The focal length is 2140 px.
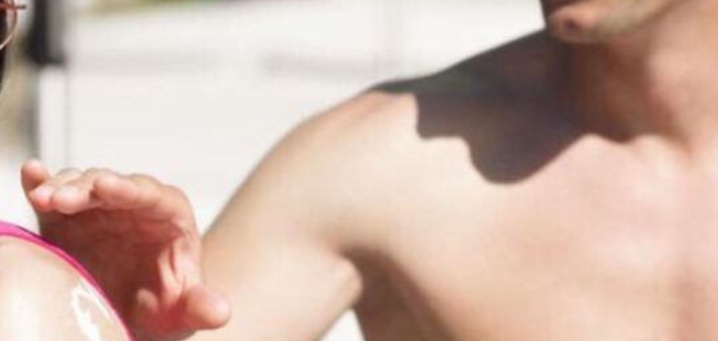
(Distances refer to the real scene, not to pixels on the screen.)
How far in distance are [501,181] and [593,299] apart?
18 cm

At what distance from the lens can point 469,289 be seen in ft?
8.29

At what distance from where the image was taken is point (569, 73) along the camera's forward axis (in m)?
2.57

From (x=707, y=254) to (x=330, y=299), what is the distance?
0.45 m

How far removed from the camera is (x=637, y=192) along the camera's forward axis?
8.26ft

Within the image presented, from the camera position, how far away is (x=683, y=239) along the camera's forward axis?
98.8 inches

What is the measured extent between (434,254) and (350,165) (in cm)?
14

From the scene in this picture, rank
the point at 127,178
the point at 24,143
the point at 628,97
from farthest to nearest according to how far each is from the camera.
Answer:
1. the point at 24,143
2. the point at 628,97
3. the point at 127,178

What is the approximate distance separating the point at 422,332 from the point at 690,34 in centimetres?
48

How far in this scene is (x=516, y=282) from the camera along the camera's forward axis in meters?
2.52

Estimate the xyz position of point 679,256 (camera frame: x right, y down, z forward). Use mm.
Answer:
(372, 100, 2509)

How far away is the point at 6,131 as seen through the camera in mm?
7904

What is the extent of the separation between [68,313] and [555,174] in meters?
0.83

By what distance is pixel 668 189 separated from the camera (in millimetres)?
2516

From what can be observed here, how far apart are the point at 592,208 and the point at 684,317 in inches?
6.5

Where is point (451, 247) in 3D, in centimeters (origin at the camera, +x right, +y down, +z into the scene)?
(11, 9, 253)

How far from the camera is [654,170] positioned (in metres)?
2.52

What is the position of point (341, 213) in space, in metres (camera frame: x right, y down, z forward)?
(-0.02, 0.05, 2.54)

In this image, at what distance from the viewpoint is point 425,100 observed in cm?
261

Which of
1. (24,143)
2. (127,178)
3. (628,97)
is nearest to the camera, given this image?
(127,178)

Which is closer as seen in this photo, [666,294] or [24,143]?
[666,294]

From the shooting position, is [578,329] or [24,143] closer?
[578,329]

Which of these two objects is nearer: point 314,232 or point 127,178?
point 127,178
